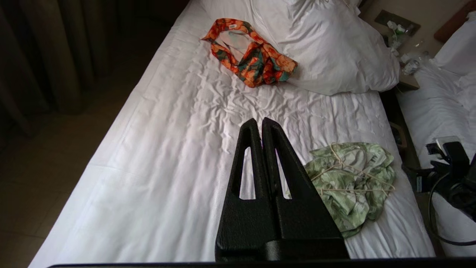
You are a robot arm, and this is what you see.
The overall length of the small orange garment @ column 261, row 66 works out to 0.43 m.
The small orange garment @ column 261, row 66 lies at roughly 1.02 m from the camera.
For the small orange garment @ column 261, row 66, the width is 0.20 m.
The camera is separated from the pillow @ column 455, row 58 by 1.77 m.
